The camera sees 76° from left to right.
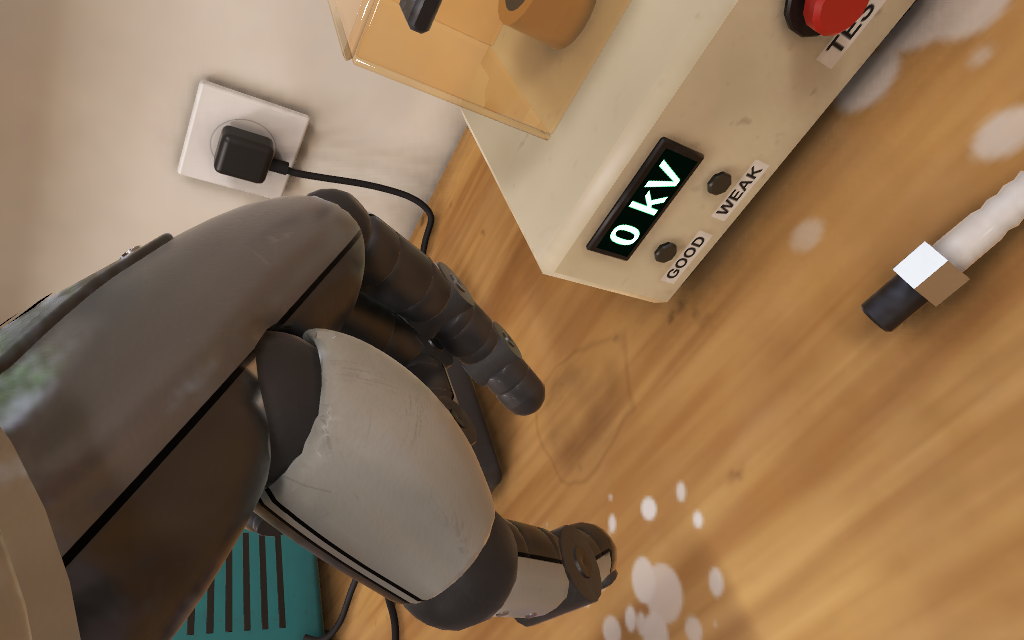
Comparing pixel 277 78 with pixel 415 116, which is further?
pixel 415 116

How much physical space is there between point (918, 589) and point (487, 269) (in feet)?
1.158

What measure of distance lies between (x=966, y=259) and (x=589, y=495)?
219 millimetres

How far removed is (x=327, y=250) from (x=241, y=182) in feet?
1.687

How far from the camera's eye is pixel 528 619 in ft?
0.385

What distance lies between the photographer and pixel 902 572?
0.226 m

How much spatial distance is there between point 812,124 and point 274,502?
0.267 m

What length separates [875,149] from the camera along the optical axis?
26.1cm

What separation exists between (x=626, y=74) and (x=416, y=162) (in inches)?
14.75

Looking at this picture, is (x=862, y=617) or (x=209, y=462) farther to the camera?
(x=862, y=617)

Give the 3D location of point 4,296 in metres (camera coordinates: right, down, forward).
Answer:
(-0.447, -0.021, 0.576)

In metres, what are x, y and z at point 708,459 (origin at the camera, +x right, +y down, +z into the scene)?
(0.091, 0.065, 0.303)

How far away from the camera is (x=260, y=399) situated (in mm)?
71

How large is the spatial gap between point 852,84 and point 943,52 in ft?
0.114

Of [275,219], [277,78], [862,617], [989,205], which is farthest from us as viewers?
[277,78]

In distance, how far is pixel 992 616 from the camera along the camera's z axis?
20.3cm

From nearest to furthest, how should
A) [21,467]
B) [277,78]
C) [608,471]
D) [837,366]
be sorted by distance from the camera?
[21,467], [837,366], [608,471], [277,78]

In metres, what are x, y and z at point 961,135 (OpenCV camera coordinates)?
(0.161, -0.066, 0.235)

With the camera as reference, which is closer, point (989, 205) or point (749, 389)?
point (989, 205)

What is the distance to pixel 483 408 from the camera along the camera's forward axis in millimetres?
478

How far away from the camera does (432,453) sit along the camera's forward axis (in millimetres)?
82

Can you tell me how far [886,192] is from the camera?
0.254 m

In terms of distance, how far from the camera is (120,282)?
0.072 meters
